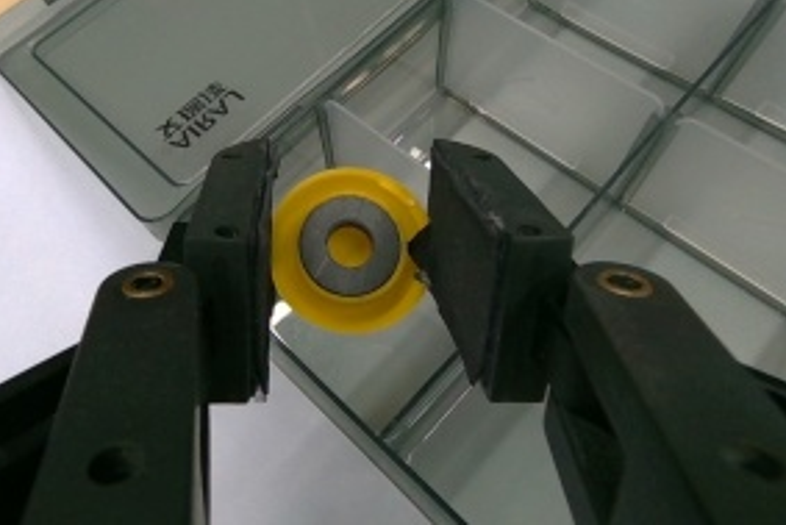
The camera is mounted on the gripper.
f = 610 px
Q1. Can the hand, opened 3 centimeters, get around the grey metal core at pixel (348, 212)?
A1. Yes.

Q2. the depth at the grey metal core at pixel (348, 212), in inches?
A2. 3.8 inches.

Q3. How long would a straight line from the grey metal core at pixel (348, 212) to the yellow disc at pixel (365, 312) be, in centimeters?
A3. 1.6 centimeters.

